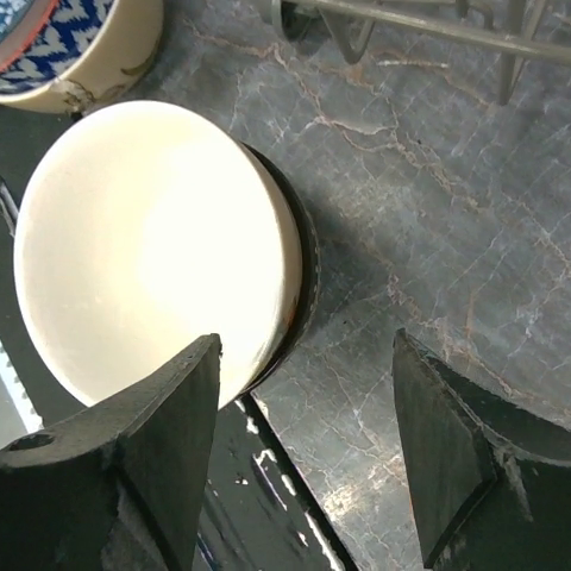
Query: Which direction and how far sideways to align the fingertips with the blue-and-white bowl at pixel 49,46?
Result: The left-right offset of the blue-and-white bowl at pixel 49,46 with respect to the end effector is 10.6 centimeters to the left.
Query: The blue-and-white bowl at pixel 49,46: still ahead of the fingertips after they advance 30 centimeters in the direction they face?
Result: No.
